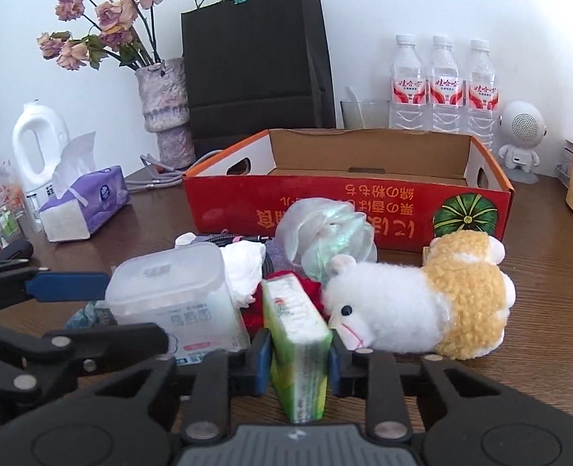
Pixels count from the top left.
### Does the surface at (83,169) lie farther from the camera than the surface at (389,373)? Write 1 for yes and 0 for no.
1

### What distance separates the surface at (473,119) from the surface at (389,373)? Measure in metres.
~0.506 metres

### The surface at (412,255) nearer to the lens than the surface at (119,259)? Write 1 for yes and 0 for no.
1

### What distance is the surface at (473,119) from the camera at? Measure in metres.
~0.436 metres

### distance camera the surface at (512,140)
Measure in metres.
~0.416 metres

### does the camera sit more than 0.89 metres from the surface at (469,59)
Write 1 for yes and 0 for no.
0

